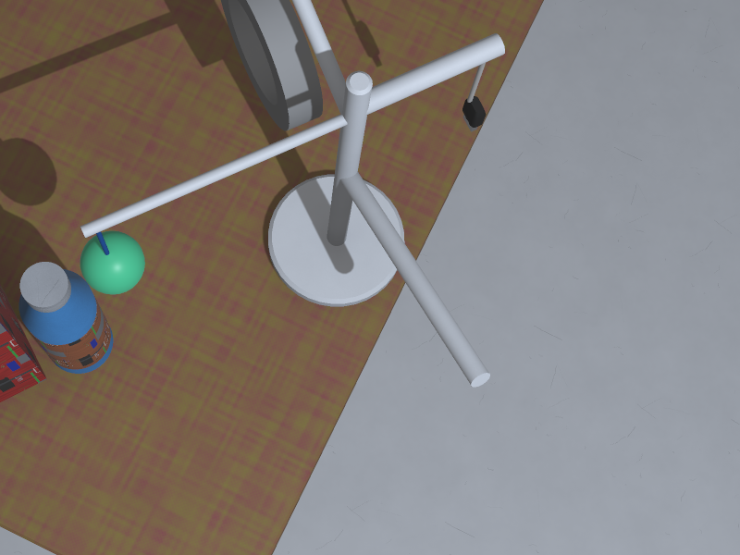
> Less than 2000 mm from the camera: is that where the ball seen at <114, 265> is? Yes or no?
Yes.
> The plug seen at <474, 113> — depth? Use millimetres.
830 mm.
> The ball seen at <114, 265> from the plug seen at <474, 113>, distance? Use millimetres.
251 mm.
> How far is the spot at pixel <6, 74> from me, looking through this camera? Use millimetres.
1009 mm.
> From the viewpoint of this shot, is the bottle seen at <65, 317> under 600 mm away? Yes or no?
No.
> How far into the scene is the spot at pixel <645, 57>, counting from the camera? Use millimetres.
1955 mm.
